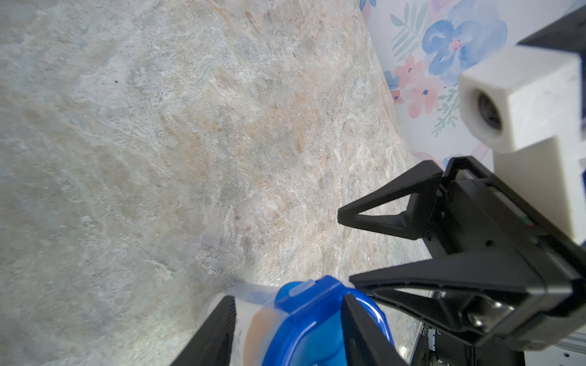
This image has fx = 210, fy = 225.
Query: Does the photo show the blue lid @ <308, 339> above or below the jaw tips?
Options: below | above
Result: below
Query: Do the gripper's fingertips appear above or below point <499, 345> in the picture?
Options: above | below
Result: above
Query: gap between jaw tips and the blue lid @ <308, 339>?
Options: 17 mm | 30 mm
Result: 17 mm
